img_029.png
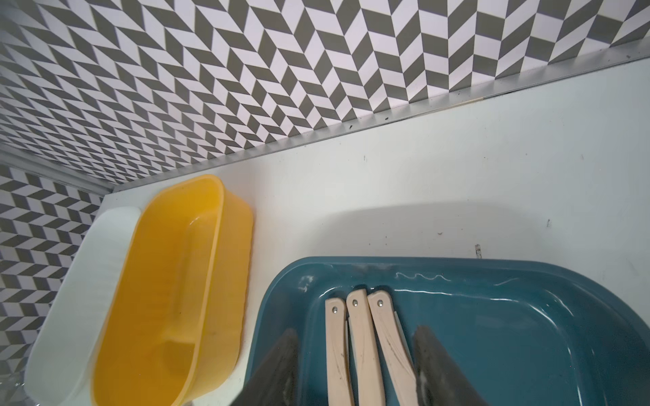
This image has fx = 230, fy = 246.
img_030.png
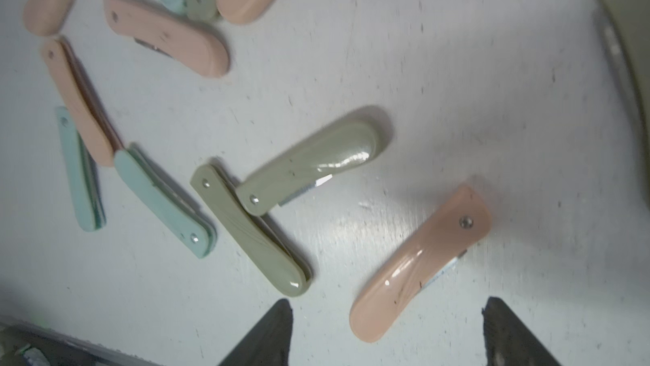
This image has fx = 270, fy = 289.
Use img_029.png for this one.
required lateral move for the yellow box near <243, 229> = Left.
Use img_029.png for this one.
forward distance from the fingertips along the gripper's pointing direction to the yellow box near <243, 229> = 7 inches.
